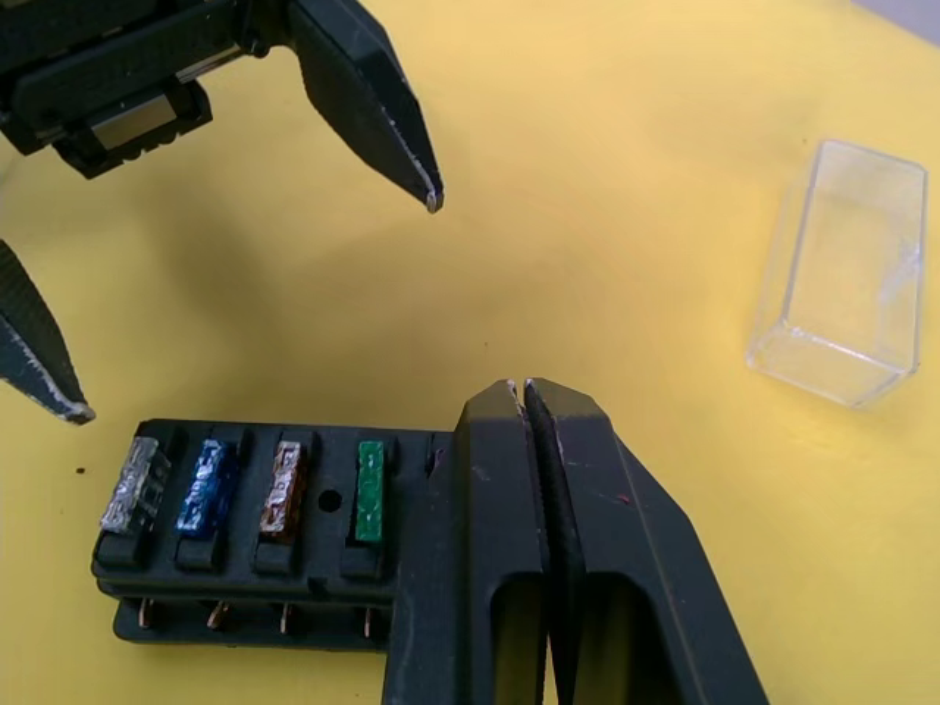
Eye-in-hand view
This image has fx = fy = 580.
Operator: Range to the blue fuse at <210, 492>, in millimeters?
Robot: The depth is 119 millimeters.
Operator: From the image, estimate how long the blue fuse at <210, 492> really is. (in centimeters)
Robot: close to 2.0 centimeters
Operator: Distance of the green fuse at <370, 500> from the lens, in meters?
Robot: Somewhere near 0.122 meters.
